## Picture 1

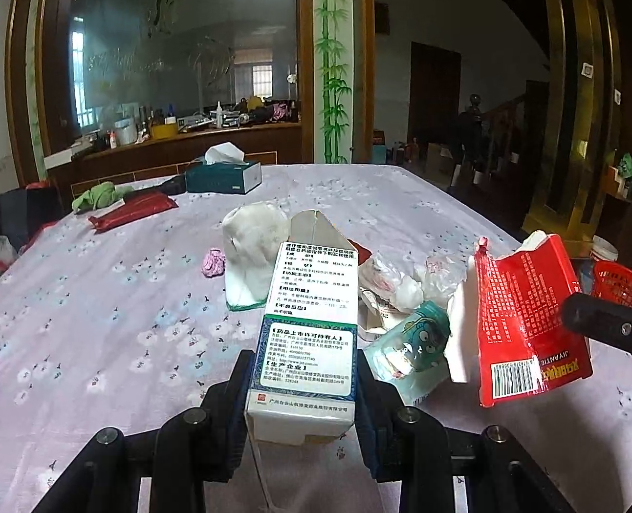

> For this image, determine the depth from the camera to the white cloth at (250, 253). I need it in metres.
0.244 metres
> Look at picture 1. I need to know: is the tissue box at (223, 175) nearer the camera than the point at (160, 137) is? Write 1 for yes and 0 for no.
1
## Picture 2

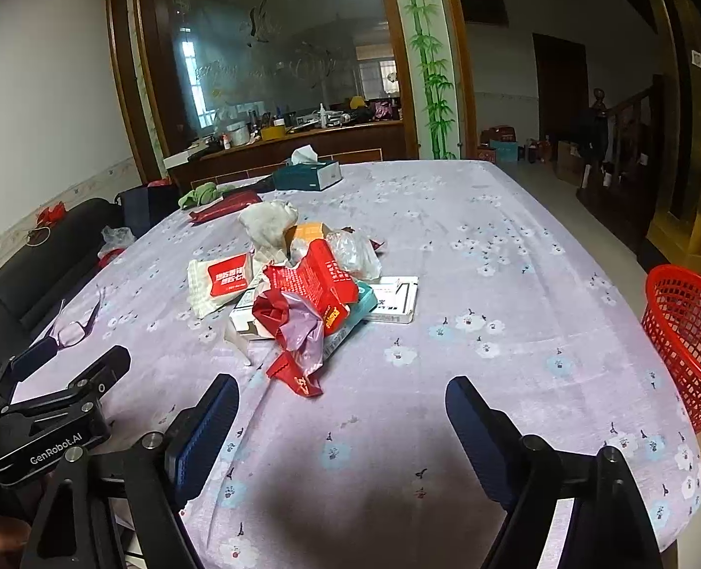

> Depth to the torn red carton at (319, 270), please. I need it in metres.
0.247 metres
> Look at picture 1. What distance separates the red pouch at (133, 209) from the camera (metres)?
0.486 metres
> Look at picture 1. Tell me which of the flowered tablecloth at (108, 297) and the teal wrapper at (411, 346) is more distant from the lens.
The flowered tablecloth
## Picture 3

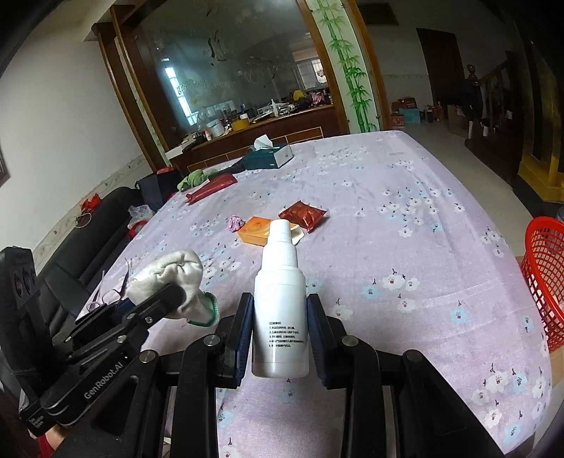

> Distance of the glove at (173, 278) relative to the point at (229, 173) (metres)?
0.613 metres
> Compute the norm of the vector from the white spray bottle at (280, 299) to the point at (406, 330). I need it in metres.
0.151 metres
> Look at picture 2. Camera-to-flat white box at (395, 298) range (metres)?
0.277 metres
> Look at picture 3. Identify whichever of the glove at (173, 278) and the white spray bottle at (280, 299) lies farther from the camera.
The glove
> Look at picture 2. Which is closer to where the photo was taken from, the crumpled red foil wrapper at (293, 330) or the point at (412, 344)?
The crumpled red foil wrapper at (293, 330)
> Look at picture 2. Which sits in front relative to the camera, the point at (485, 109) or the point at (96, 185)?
The point at (96, 185)
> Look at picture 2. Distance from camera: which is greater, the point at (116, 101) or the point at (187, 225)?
The point at (116, 101)
